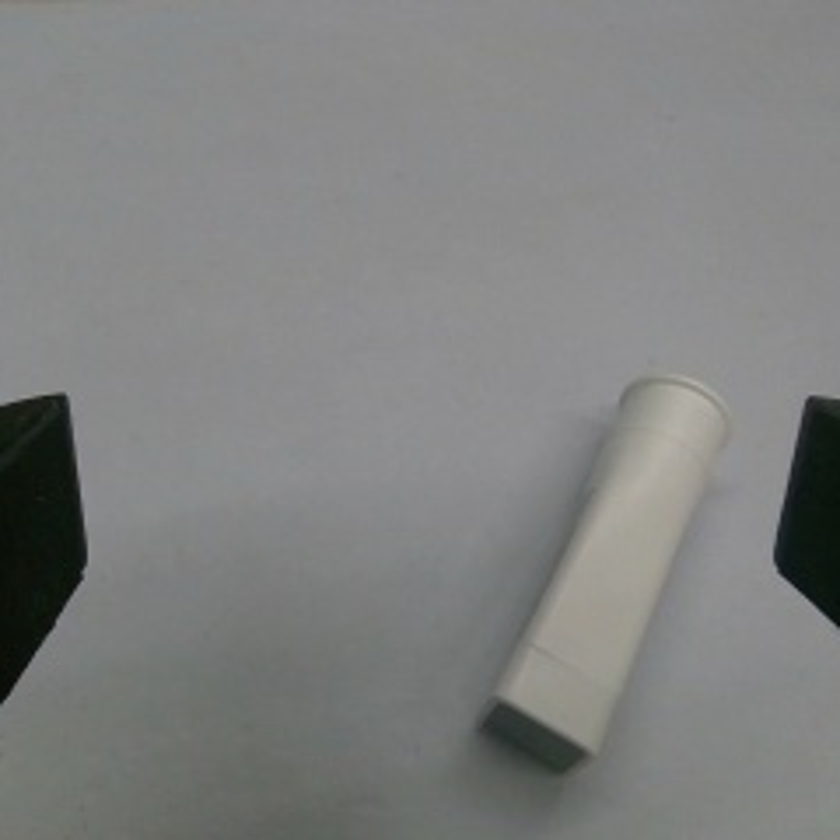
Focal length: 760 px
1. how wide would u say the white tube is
0.8 inches or so.
